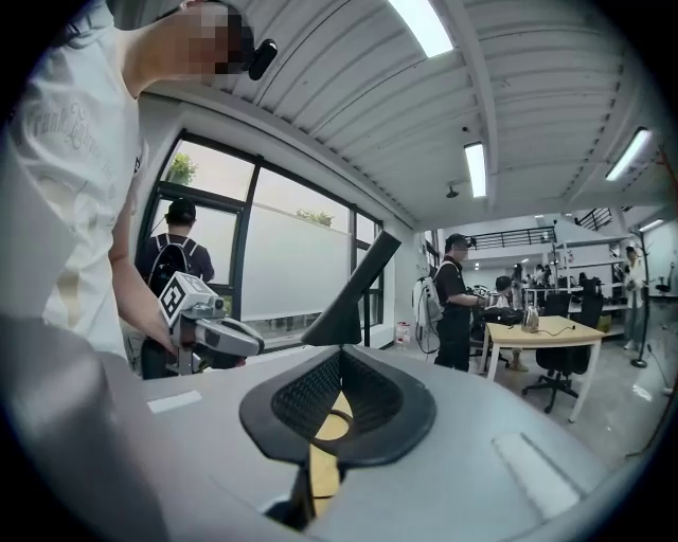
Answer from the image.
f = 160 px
1. depth from camera for the spot at pixel (252,130)
[1] 0.6 m
[2] 1.2 m
2
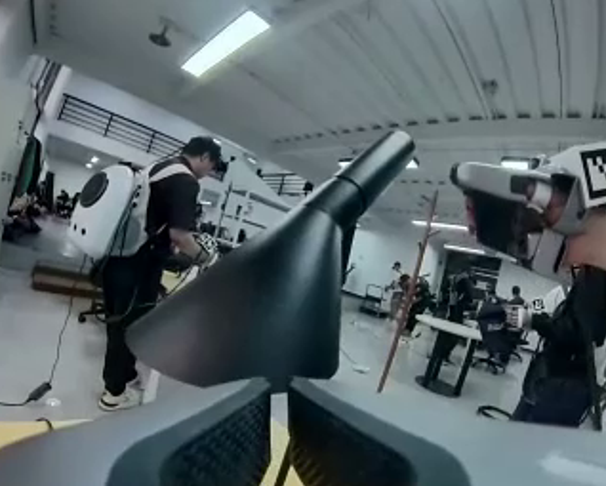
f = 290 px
2. depth from camera for the spot at pixel (122,82)
[1] 3.0 m
[2] 11.6 m
[3] 22.6 m
[4] 5.9 m
1
